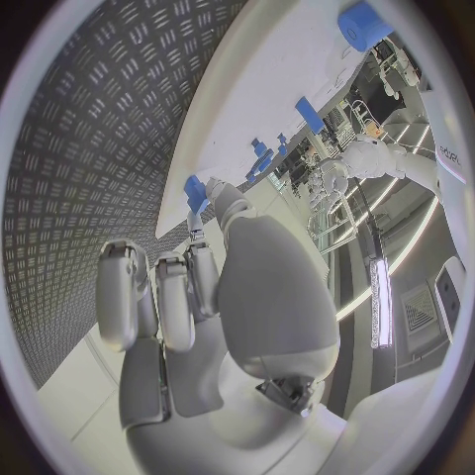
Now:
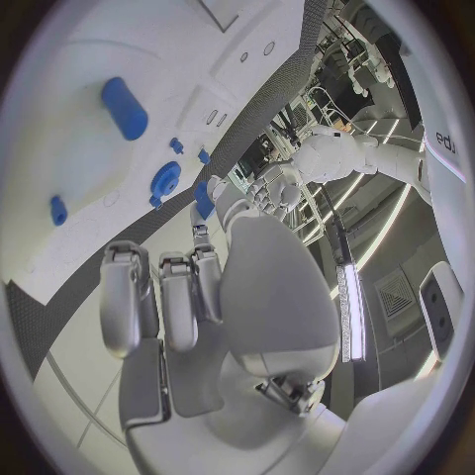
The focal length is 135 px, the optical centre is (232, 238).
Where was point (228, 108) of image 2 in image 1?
hidden
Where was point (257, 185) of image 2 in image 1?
[318, 178]
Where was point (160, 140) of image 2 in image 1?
[276, 133]
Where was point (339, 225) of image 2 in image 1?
[374, 223]
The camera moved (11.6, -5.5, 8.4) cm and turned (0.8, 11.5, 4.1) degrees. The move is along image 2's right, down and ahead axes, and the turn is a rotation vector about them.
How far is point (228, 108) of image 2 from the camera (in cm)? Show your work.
Match in image 1: hidden, so can't triangulate
Estimated depth: about 19.4 cm
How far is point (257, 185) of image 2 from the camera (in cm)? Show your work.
Match in image 1: (318, 178)
Lens distortion: too large to triangulate
Estimated depth: about 30.1 cm
